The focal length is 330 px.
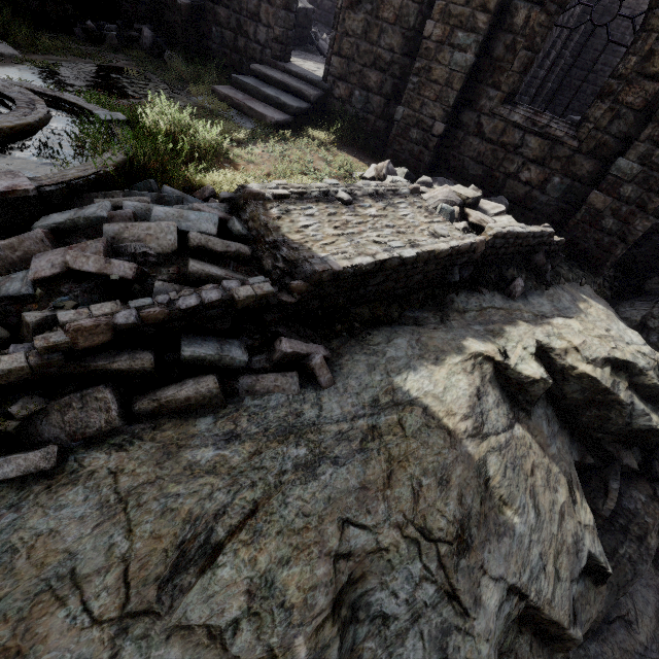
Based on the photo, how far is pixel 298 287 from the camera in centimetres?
357

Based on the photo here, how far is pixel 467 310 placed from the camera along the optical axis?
5582 millimetres

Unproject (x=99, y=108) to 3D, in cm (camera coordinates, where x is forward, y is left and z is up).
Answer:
(570, 398, 382)

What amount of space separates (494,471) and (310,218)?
12.8 ft

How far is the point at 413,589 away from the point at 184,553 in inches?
72.5

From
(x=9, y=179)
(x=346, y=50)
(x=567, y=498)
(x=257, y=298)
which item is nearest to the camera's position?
(x=257, y=298)

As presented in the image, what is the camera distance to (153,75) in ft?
31.3

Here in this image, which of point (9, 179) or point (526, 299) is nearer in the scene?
point (9, 179)

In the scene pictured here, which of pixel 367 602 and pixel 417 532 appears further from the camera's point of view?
pixel 417 532

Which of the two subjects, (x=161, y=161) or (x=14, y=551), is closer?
(x=14, y=551)

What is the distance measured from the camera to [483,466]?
3.59 m

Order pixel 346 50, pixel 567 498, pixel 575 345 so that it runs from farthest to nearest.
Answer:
pixel 346 50, pixel 575 345, pixel 567 498

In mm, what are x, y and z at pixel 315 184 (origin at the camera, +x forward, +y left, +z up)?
(5152, 217, 2262)

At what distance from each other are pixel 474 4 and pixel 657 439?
9.40 m

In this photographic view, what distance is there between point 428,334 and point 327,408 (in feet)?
6.95

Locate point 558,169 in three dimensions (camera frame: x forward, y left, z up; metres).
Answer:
(7.56, -5.26, 3.67)

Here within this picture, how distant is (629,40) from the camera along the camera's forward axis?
18.6m

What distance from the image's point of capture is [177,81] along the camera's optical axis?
9711 millimetres

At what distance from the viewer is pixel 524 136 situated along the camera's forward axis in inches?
300

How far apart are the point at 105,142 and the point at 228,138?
276cm

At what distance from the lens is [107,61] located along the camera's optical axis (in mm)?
9359

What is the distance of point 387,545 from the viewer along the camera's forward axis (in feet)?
9.18

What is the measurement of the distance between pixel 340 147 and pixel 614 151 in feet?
20.7
